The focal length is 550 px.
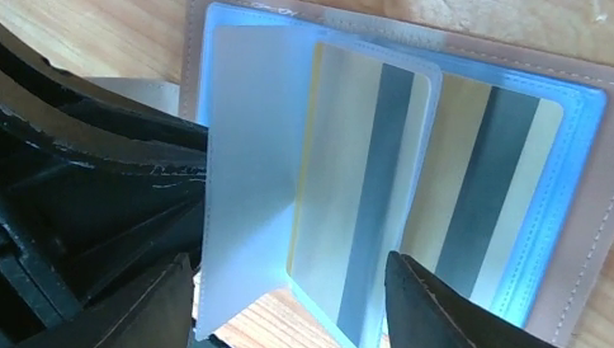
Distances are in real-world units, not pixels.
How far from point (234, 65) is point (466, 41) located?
0.067 metres

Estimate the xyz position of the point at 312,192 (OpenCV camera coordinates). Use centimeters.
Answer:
(0.2, 0.7, 18.9)

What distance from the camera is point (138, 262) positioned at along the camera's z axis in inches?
6.04

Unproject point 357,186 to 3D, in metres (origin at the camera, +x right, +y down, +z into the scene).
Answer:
(0.016, 0.004, 0.176)

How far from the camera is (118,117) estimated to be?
0.519ft

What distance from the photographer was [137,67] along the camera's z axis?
235 millimetres

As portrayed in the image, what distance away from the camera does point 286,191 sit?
188 mm

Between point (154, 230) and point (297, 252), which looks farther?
point (297, 252)

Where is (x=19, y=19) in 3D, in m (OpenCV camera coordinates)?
(-0.145, -0.078, 0.271)

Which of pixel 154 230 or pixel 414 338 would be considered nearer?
pixel 414 338

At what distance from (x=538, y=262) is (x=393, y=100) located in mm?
65

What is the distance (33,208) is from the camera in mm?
128

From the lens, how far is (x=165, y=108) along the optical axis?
0.224 meters

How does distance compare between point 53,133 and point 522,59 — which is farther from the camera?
point 522,59

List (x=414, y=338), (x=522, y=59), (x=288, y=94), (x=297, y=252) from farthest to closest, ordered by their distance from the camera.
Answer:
(x=297, y=252) > (x=288, y=94) > (x=522, y=59) > (x=414, y=338)

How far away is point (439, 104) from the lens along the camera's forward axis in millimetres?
169

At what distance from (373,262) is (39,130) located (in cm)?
10.8

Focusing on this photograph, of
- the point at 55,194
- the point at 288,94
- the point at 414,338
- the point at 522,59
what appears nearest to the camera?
the point at 414,338

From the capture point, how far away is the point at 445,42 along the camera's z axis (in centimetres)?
16.4

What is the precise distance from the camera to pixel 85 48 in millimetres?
250

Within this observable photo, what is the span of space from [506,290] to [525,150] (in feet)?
0.144

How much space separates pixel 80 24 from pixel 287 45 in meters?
0.128

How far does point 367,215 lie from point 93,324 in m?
0.101
